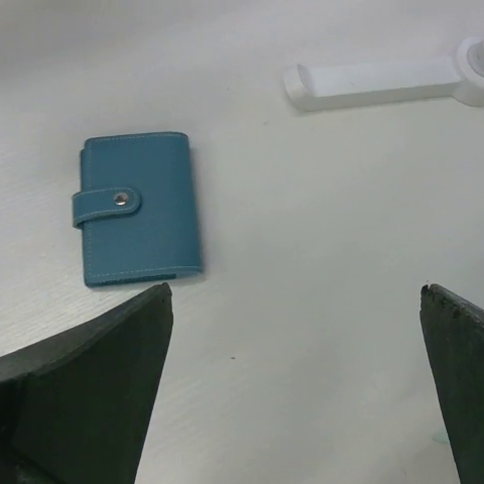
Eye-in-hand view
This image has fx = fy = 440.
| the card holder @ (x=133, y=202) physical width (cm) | 7.9 |
